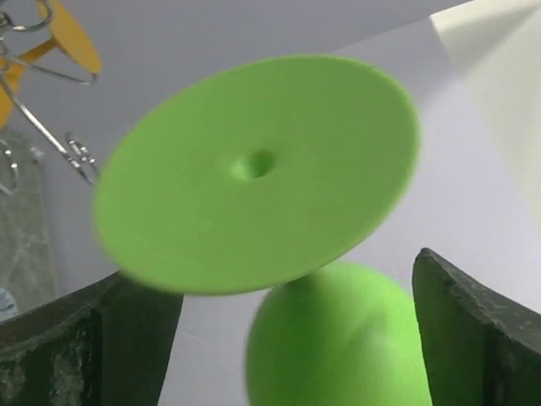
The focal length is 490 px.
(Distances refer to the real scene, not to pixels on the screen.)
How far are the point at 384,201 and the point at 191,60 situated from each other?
89.7 centimetres

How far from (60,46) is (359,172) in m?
0.37

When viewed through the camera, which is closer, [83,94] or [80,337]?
[80,337]

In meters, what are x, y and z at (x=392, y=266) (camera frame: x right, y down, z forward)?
(0.225, 0.117, 0.886)

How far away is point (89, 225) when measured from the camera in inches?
40.04

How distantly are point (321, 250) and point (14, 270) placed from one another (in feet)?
2.80

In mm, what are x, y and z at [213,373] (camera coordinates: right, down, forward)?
(-100, 303, 889)

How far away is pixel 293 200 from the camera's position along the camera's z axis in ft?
0.34

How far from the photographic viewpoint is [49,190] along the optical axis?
3.457 ft

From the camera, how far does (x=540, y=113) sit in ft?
3.24

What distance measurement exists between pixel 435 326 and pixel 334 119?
0.06 meters

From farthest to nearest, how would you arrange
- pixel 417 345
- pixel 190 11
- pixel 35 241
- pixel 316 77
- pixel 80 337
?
pixel 35 241
pixel 190 11
pixel 417 345
pixel 316 77
pixel 80 337

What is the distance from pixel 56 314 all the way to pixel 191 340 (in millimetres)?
856

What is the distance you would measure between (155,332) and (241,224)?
0.04m

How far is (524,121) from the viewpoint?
3.247 feet

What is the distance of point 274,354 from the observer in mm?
171

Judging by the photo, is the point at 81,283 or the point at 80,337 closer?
the point at 80,337

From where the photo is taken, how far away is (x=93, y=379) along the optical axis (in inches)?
3.71

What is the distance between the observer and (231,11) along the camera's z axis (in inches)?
33.32

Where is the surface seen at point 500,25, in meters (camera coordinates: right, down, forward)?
(0.516, -0.398, 1.045)

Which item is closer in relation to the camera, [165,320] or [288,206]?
[288,206]

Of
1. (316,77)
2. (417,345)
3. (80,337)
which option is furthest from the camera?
(417,345)

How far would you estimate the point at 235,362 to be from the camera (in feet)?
2.91
